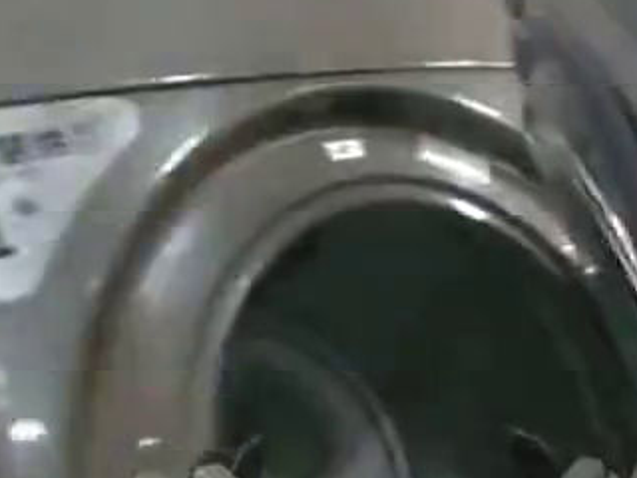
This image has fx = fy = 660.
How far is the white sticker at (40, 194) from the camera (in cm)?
41.2
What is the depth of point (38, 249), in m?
0.381
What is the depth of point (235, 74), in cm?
49.2
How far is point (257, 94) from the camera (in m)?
0.501
